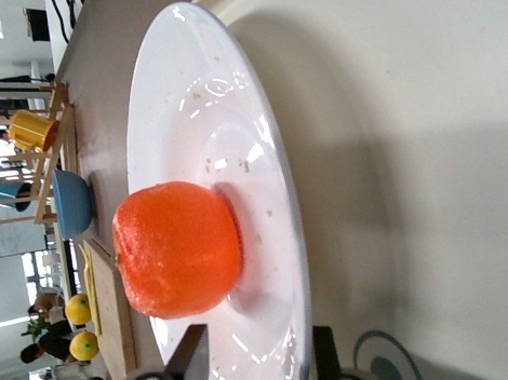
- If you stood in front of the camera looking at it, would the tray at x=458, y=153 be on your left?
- Yes
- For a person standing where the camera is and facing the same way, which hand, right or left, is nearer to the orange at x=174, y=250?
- Left
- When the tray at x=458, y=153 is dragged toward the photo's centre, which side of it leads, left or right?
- Left
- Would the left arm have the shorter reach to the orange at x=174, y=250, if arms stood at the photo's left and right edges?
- Yes
